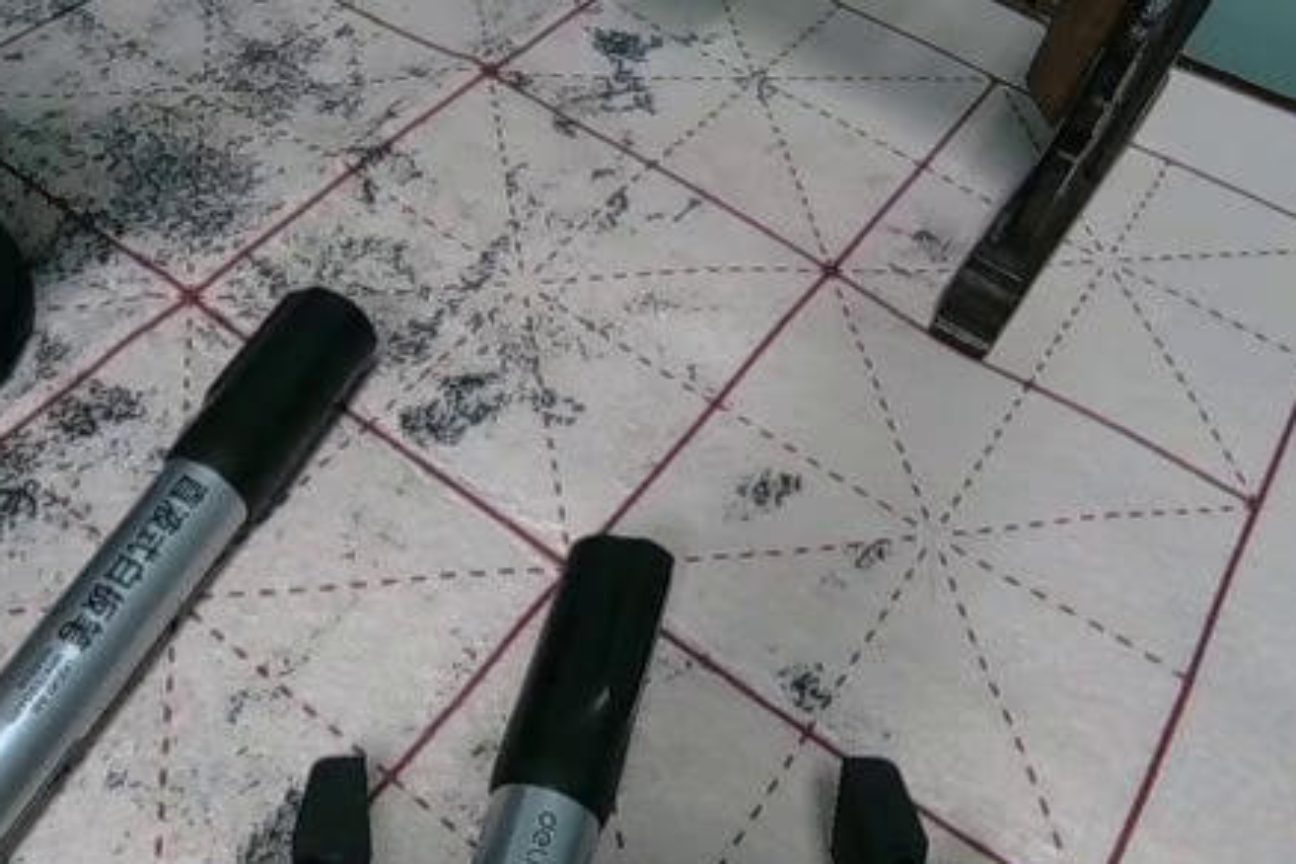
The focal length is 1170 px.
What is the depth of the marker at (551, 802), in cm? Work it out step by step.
Physical size ≈ 1.7 cm
Edge pixels: (491, 786), (605, 817)
Size in pixels = √((605 - 491)² + (817 - 786)²) = 118 px
Depth = focal length × physical size / size in pixels = 1170 × 1.7 / 118 = 16.9 cm
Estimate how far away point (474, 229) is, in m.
0.259
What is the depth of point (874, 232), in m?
0.271
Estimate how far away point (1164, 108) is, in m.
0.311
